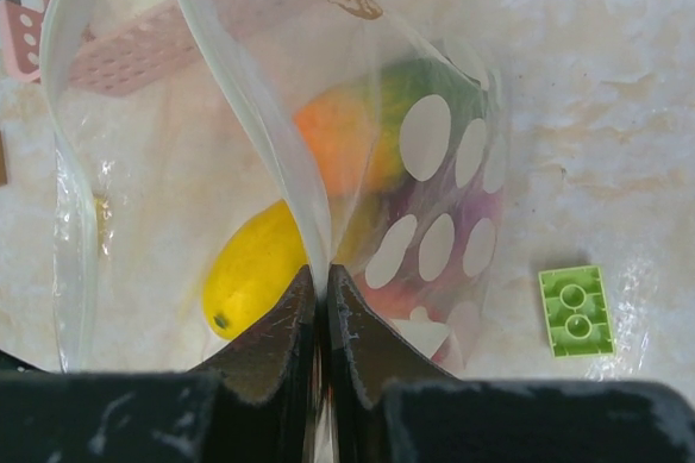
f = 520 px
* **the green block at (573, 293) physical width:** 3.2 centimetres.
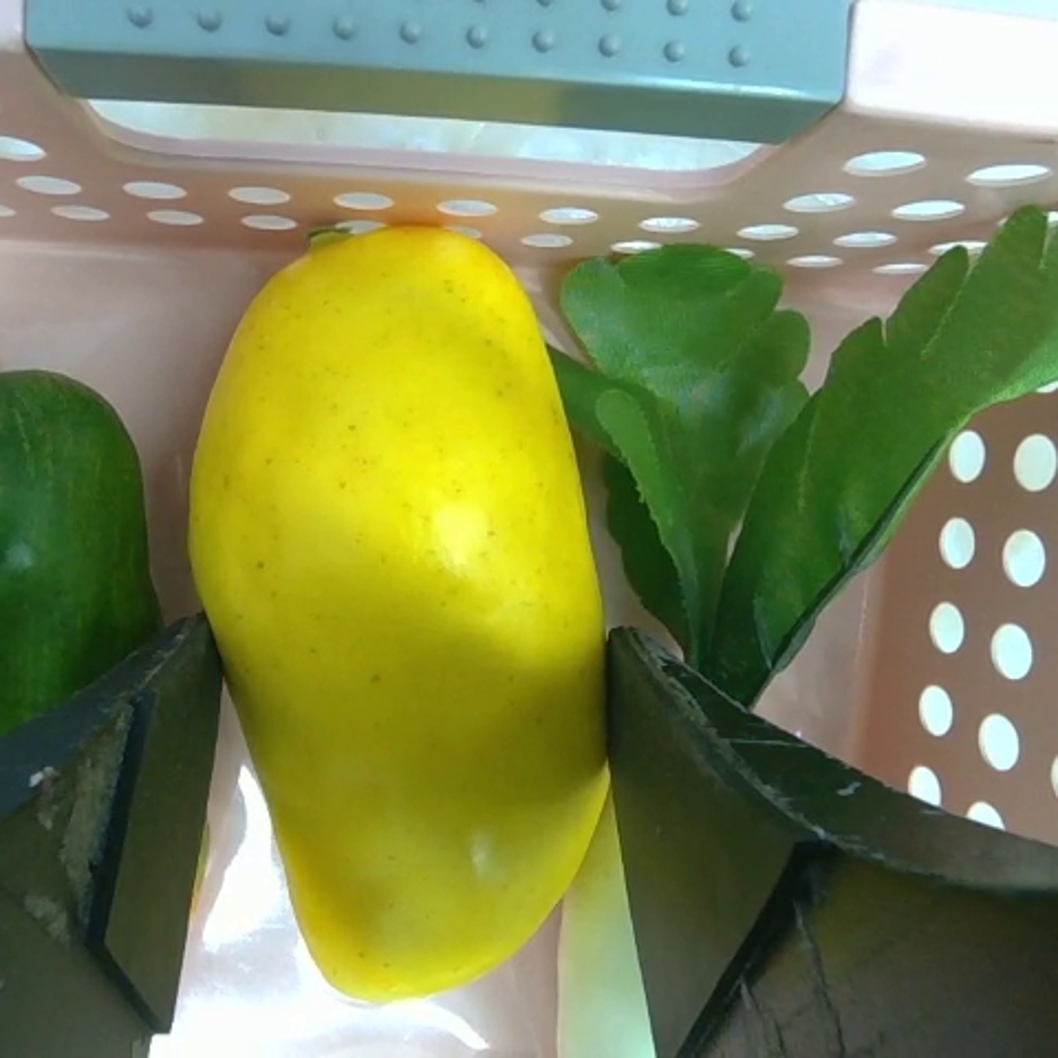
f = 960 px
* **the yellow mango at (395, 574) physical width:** 5.4 centimetres.
